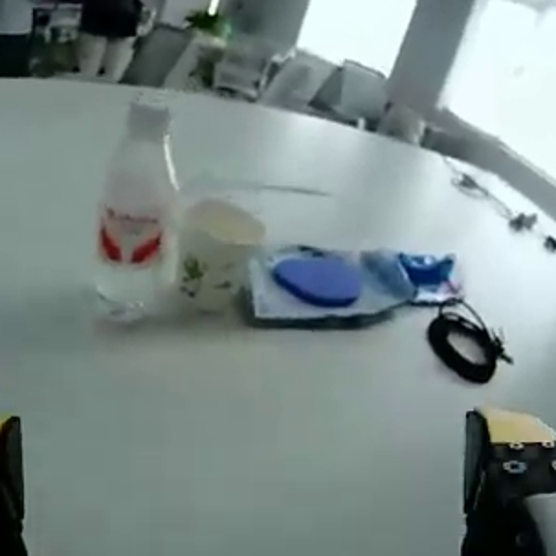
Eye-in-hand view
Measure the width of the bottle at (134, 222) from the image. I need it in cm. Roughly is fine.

It's about 5 centimetres across.

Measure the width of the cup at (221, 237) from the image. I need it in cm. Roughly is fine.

It's about 6 centimetres across.

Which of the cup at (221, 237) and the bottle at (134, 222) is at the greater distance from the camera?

The cup is deeper.

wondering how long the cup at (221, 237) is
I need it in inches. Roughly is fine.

4 inches or so.

